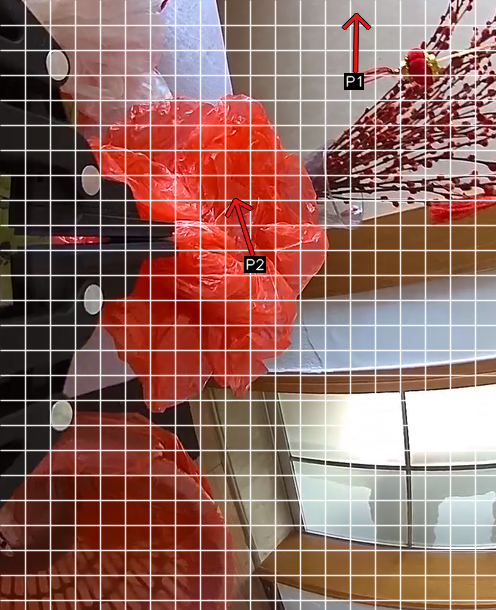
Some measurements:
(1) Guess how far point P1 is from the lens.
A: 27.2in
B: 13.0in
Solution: A
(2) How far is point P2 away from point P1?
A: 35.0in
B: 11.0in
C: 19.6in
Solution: A
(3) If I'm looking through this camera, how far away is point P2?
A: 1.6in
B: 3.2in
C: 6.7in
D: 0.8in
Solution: C
